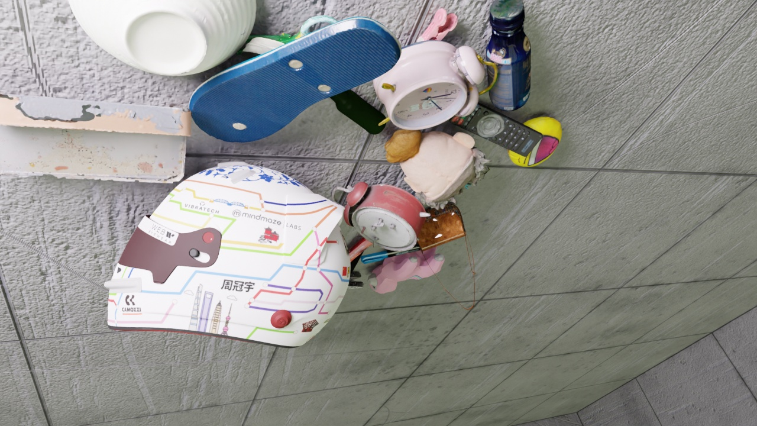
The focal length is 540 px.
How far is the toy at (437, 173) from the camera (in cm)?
81.2
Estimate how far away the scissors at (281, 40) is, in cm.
61.2
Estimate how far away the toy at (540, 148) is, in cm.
87.3
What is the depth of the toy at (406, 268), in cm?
107.7
